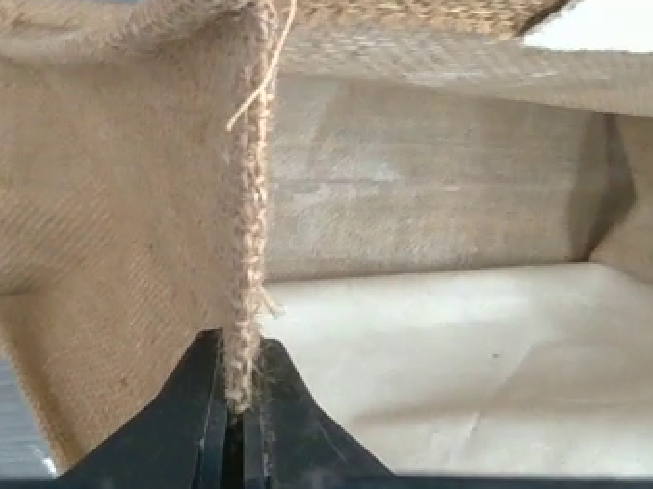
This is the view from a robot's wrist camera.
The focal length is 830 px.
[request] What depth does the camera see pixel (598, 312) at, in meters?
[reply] Maybe 0.39 meters.
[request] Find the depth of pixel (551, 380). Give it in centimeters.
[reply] 34 centimeters.
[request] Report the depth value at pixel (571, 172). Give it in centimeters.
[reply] Around 43 centimeters.
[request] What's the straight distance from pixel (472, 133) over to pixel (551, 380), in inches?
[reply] 5 inches or so.
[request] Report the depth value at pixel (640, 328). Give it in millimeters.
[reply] Close to 382 millimeters.
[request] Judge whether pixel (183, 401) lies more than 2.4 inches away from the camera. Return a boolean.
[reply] True
